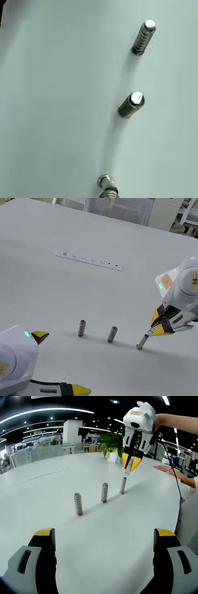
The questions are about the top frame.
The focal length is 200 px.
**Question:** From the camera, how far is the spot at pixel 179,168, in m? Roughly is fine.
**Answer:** 0.21 m.

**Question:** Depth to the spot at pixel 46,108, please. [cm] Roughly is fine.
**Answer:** 22 cm.

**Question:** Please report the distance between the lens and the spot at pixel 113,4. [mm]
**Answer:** 263 mm.

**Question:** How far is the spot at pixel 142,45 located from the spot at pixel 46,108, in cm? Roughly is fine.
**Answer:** 13 cm.

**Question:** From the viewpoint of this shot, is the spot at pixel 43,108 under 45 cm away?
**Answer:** Yes.

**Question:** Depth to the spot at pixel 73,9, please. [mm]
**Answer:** 256 mm.

